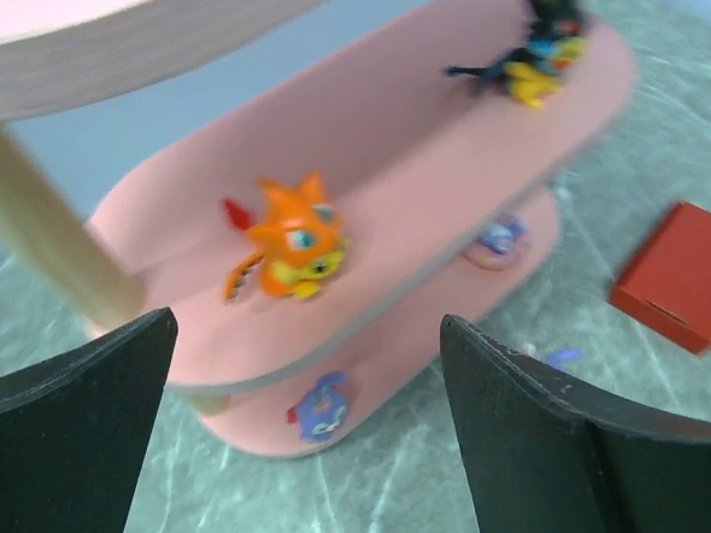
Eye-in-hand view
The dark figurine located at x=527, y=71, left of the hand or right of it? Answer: Hmm, right.
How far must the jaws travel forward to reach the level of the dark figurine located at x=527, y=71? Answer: The dark figurine located at x=527, y=71: 19.3 cm.
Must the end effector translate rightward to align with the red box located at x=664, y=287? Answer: Yes.
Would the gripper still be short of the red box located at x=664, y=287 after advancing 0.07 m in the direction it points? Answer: Yes.
